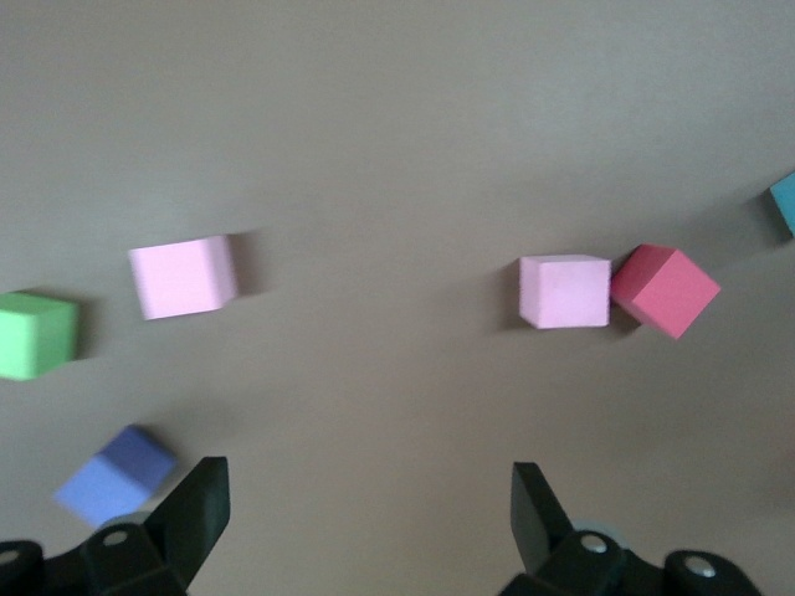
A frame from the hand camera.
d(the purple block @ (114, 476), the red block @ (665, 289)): 528 millimetres
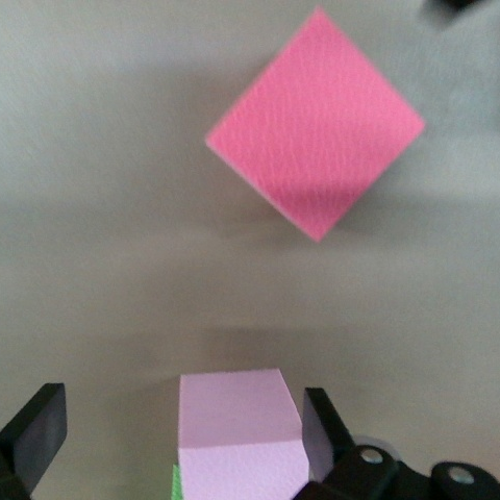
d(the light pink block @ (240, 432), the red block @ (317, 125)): 134 millimetres
